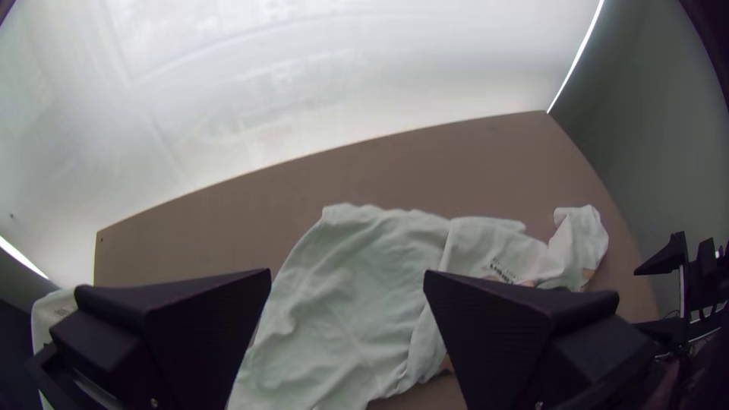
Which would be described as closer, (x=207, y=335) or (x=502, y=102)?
(x=207, y=335)

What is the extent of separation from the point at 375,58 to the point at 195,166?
16.23 inches

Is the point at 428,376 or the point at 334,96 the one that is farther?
the point at 334,96

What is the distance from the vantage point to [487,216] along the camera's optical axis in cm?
40.2

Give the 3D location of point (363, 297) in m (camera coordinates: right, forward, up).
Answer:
(0.022, 0.317, -0.110)

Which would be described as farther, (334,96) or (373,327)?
(334,96)

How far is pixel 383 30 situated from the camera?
1.256 ft

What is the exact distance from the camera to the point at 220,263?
35.0 centimetres

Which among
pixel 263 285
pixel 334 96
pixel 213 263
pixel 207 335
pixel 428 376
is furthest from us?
pixel 334 96

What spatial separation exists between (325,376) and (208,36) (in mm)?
505

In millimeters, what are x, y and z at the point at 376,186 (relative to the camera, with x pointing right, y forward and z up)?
(49, 425, 39)

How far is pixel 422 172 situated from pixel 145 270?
19.95 inches

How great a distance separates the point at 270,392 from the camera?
263mm

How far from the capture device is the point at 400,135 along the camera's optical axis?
0.486 metres

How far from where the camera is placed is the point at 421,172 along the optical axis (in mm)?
442

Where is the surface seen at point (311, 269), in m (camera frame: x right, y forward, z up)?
(-0.044, 0.330, -0.076)

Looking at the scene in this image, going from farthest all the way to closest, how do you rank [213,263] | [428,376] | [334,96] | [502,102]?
[502,102], [334,96], [213,263], [428,376]

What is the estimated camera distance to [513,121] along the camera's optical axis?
21.32 inches

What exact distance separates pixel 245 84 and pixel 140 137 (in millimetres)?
225

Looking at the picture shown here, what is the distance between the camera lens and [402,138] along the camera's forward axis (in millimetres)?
482

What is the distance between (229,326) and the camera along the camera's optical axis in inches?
2.81

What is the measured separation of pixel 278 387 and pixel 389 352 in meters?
0.149

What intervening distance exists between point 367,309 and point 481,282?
0.260m
